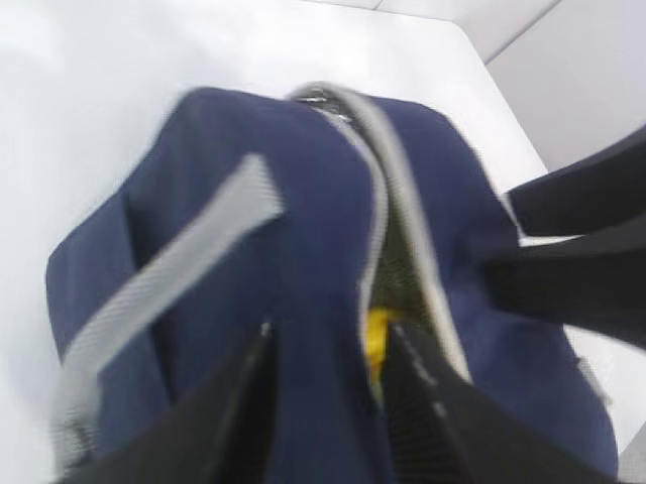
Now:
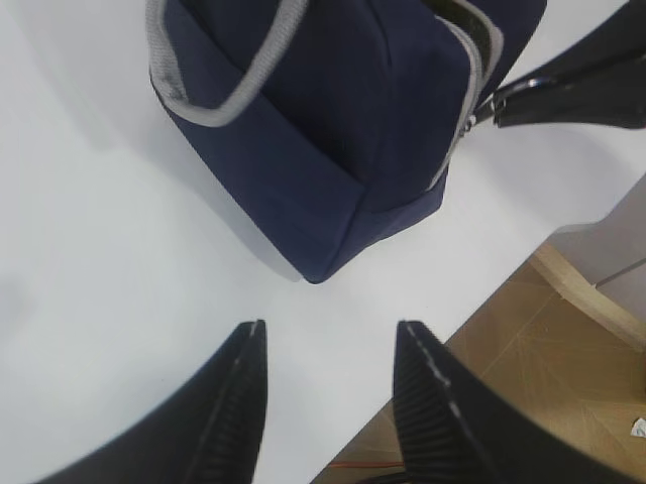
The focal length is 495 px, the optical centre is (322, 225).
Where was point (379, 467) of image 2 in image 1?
out of view
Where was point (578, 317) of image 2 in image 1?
out of view
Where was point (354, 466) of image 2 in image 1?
out of view
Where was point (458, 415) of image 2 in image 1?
on the gripper
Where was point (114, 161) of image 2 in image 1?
out of view
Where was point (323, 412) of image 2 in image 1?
out of view
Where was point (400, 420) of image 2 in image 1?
on the gripper
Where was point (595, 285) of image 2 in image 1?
out of view
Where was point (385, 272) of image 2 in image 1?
out of view
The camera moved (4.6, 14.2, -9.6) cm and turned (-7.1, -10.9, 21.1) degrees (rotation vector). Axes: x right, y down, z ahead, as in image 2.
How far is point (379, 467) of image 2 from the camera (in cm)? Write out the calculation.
In image 1: out of view, so can't triangulate
Depth by eye ≈ 106.6 cm
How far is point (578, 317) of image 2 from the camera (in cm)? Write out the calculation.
In image 1: out of view, so can't triangulate
Depth by eye ≈ 131.3 cm
